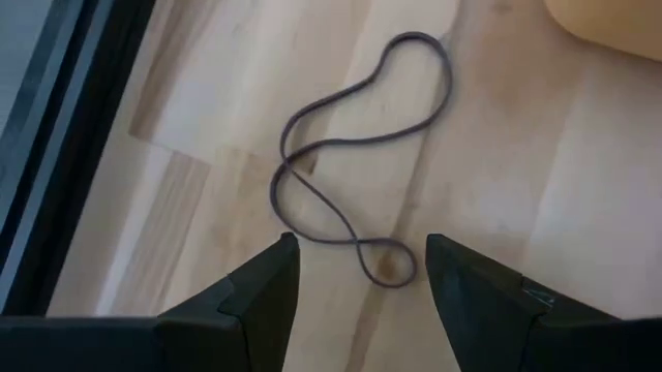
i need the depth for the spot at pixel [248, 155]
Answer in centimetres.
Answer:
It's about 14.3 cm away.
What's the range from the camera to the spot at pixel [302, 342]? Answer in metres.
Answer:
It's about 0.135 m away.
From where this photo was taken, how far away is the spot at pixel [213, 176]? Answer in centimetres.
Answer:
It's about 14.4 cm away.
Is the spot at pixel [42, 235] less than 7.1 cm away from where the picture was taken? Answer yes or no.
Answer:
no
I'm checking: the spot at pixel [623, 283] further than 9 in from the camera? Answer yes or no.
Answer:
no
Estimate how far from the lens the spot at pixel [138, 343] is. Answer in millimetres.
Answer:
Approximately 35 mm.
